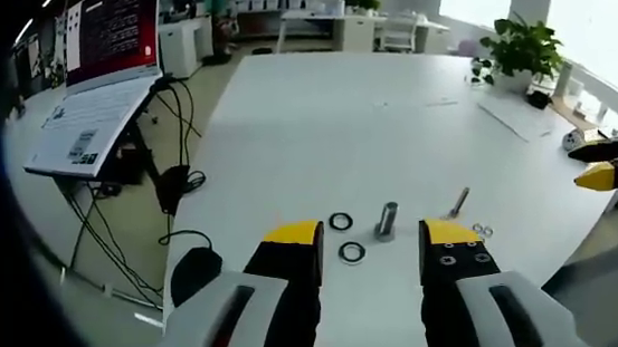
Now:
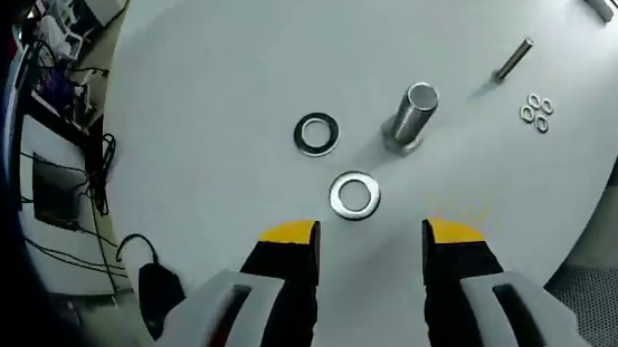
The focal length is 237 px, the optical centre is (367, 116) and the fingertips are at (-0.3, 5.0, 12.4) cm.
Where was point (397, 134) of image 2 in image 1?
[381, 229]
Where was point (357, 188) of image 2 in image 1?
[355, 250]
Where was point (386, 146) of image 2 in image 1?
[375, 236]
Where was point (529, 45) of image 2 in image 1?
[466, 191]
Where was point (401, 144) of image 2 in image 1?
[383, 235]
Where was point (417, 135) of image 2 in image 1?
[390, 230]
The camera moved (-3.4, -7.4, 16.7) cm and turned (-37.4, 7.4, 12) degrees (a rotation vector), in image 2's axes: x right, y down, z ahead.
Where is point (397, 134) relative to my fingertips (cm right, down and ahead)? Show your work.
Match in image 1: (381, 229)
Lens distortion: too large to triangulate
Depth by eye ~ 16.1 cm
Right of the camera = (x - centre x) * depth / focal length = (397 - 367) * 16.1 / 237 = 2.0 cm
Down from the camera = (y - centre y) * depth / focal length = (134 - 116) * 16.1 / 237 = 1.2 cm
From the fingertips = (right, down, depth) - fingertips = (2.0, 1.2, 16.1) - (-0.3, 5.0, 12.4) = (2.3, -3.8, 3.7) cm
Is that point where the fingertips would close? no
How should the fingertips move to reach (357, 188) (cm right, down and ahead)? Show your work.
Match in image 1: (355, 250)
Lens distortion: too large to triangulate
Depth by eye ~ 16.7 cm
Right of the camera ~ -0.7 cm
Down from the camera ~ 5.3 cm
From the fingertips = (right, down, depth) - fingertips = (-0.7, 5.3, 16.7) - (-0.3, 5.0, 12.4) = (-0.4, 0.3, 4.3) cm
Is that point where the fingertips would close? no
